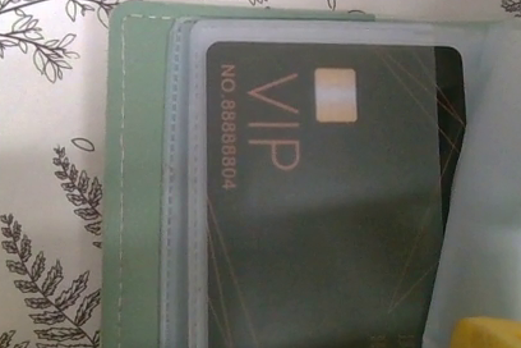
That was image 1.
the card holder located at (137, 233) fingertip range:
3 cm.
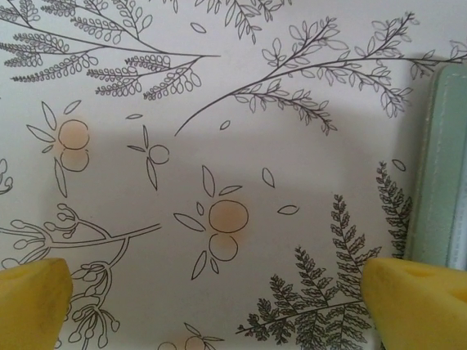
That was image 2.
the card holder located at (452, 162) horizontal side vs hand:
Right.
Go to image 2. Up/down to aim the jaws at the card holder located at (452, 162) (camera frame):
Up.
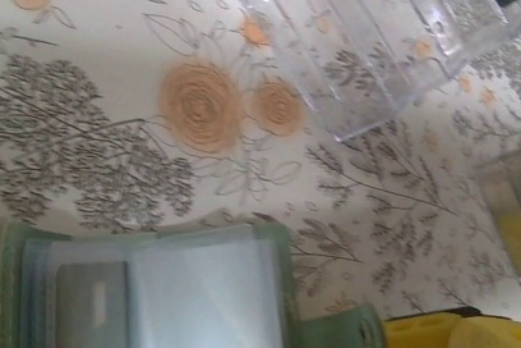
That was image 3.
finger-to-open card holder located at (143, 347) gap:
8 cm.
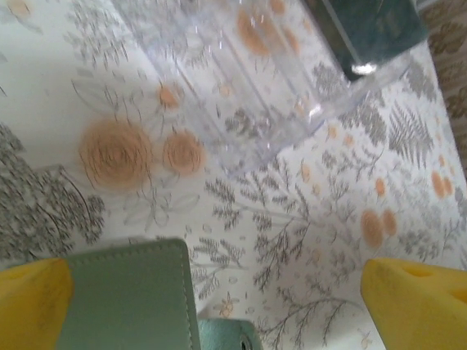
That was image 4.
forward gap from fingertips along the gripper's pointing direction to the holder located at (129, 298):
4 cm.
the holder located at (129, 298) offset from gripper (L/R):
5 cm to the left.
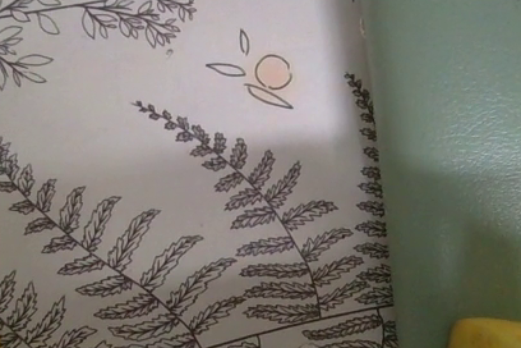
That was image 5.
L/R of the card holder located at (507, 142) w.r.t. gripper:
Right.
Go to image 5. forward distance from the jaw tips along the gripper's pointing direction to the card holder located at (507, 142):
1 cm.
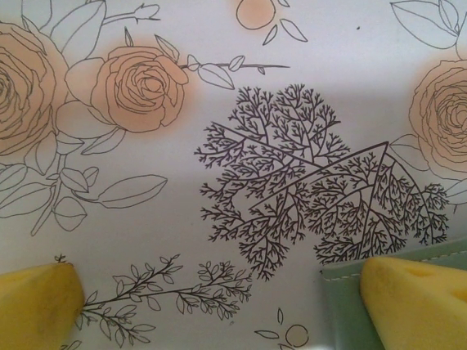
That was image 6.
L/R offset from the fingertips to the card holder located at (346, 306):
4 cm to the right.
